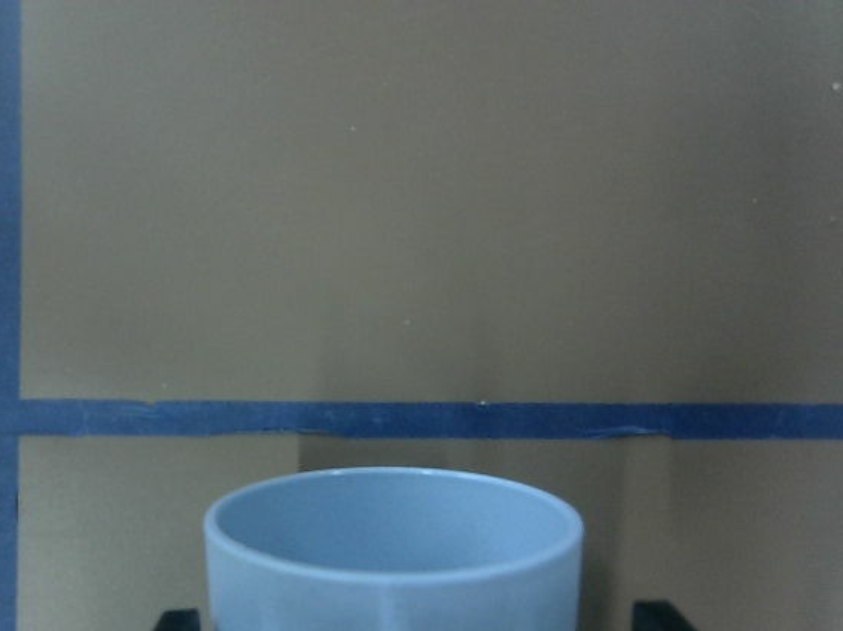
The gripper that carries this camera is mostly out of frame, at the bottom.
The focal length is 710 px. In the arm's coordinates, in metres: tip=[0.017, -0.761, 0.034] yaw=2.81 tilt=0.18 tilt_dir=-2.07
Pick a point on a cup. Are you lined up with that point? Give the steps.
Cup: at (388, 596)
Going straight down, the gripper lands at: (411, 621)
Error right in the picture ≈ -0.007 m
Error up in the picture ≈ 0.015 m
Picture right, in the arm's axes = (cos(yaw), sin(yaw)) = (cos(2.81), sin(2.81)) = (-0.946, 0.326)
Picture up, in the arm's axes = (-sin(yaw), cos(yaw)) = (-0.326, -0.946)
Move = error right * picture right + error up * picture up = -0.007 * (-0.946, 0.326) + 0.015 * (-0.326, -0.946) = (0.002, -0.016) m
Target = tip + move = (0.017, -0.761) + (0.002, -0.016) = (0.019, -0.777) m
Distance to move = sqrt(0.002^2 + (-0.016)^2) = 0.016 m
Lined up (within 0.02 m)? 0.016 < 0.02, so yes
